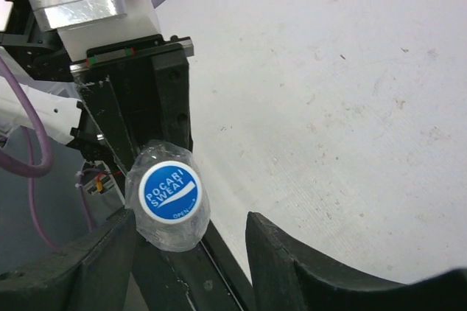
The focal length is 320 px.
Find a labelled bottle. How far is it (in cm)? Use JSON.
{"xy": [166, 194], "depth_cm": 14.1}
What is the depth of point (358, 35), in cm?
54.9
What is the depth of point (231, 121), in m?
0.58
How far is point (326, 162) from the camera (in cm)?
50.5
